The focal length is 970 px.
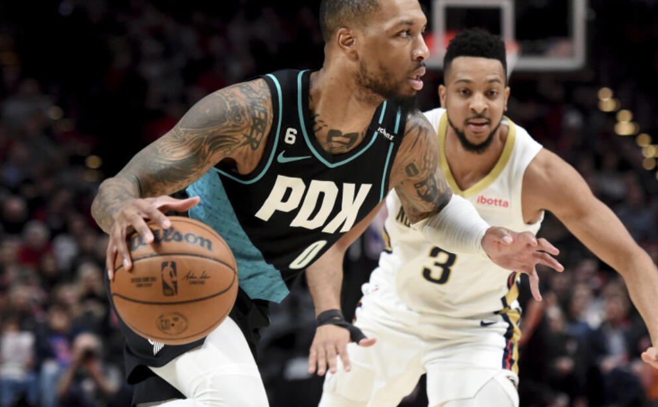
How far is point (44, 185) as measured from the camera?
12.4 metres

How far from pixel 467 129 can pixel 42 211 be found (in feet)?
28.9

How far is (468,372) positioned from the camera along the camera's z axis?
4183mm

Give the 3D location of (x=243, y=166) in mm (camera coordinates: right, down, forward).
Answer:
(-309, -132, 3502)

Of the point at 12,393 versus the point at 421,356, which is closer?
the point at 421,356

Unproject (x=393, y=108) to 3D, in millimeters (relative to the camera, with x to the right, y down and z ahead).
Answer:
(251, -371, 3767)

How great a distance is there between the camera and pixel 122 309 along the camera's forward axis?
9.72 feet

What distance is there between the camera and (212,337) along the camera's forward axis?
11.2 feet

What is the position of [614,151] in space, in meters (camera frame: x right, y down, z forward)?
(4.21, -0.76, 14.21)

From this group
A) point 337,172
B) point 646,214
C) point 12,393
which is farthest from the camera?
point 646,214

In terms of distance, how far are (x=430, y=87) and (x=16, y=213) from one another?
222 inches

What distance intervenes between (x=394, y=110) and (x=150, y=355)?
51.6 inches

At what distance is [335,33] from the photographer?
356cm

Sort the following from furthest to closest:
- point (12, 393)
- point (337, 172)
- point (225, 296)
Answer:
point (12, 393)
point (337, 172)
point (225, 296)

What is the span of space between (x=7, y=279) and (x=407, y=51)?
785 cm

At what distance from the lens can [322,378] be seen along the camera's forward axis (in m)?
8.38

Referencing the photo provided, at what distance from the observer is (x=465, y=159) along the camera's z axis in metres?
4.51

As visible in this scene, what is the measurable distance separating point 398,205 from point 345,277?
334 centimetres

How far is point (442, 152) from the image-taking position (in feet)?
14.9

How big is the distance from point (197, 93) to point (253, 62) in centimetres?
120

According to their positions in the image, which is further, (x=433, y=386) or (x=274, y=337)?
(x=274, y=337)

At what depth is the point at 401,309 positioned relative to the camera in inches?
179

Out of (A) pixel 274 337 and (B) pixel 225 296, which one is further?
(A) pixel 274 337
